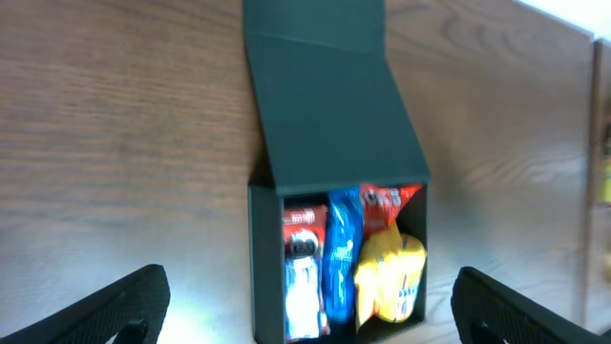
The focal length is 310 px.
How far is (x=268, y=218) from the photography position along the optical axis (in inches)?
11.83

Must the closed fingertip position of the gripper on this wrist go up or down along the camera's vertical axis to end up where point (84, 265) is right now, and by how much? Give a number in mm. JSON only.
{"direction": "down", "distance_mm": 47}

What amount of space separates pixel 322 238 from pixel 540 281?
2.233 feet

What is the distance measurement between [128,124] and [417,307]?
386 mm

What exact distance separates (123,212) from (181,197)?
51 mm

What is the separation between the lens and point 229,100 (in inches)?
12.65

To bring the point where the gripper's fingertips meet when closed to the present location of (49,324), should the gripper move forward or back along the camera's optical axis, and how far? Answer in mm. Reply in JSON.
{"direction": "back", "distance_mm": 34}

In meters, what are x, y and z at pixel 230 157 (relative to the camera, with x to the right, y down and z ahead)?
(-0.081, -0.016, 0.326)

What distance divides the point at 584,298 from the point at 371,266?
91.4 centimetres

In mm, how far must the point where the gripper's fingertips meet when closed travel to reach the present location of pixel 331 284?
268

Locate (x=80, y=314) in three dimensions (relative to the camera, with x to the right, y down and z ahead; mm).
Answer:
(-48, 30, 65)

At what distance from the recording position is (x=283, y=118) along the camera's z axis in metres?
0.306

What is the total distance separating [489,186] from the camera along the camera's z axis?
0.577m

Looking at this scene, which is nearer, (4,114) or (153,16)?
(4,114)

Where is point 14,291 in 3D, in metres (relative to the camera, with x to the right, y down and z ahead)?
(-0.234, 0.095, 0.245)

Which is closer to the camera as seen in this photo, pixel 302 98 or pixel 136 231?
pixel 136 231

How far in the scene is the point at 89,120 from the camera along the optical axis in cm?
26.2

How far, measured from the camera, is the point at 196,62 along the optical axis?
0.992ft

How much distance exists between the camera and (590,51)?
0.755 meters

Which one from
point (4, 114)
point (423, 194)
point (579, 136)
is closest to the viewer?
point (4, 114)

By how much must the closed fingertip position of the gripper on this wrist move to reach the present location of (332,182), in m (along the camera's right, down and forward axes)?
(0.025, -0.023, 0.207)

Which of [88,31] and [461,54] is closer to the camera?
[88,31]

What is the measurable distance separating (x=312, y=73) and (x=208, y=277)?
0.814ft

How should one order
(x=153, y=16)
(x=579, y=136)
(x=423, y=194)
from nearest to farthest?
1. (x=153, y=16)
2. (x=423, y=194)
3. (x=579, y=136)

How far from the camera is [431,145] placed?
0.487 meters

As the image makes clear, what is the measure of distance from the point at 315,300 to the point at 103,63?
29.5 centimetres

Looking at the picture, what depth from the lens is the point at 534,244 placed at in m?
0.684
